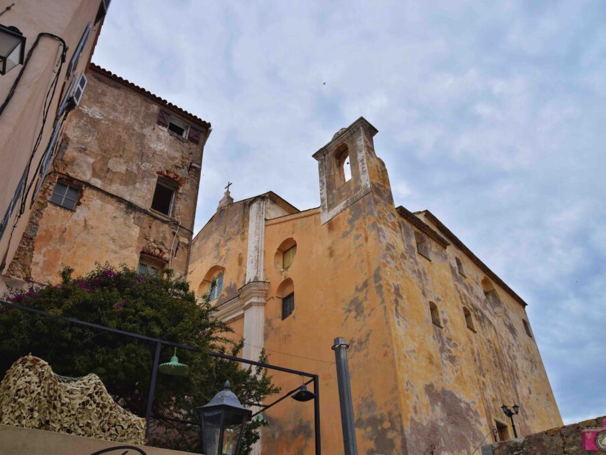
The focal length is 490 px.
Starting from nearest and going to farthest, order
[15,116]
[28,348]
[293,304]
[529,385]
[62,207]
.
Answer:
[15,116] < [28,348] < [62,207] < [293,304] < [529,385]

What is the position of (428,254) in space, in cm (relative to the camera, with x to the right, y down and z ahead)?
(442, 96, 1730)

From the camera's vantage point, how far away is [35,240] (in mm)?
9935

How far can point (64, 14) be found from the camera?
693 centimetres

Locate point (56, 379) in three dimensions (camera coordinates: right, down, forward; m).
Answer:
(-2.70, 1.66, 5.29)

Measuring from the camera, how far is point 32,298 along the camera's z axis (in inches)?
316

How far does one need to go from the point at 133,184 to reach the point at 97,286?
425 centimetres

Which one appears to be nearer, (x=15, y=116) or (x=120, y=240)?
(x=15, y=116)

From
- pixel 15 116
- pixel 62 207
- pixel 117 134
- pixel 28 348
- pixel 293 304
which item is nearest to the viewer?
pixel 15 116

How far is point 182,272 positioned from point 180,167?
3262 millimetres

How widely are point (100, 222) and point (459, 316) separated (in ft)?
39.2

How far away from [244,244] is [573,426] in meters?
13.8

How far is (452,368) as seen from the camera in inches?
559

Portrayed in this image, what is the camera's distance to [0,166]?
531 centimetres

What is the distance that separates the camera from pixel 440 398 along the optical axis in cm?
1278

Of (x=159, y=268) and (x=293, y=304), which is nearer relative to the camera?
(x=159, y=268)

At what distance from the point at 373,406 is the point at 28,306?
8.04m

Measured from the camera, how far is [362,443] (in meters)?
11.8

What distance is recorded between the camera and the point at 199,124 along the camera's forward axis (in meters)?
15.0

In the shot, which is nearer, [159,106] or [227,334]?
[159,106]

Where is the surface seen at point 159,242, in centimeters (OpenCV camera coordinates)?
(-349, 37, 1184)

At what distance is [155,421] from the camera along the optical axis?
10167 mm

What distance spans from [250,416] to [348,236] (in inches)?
411
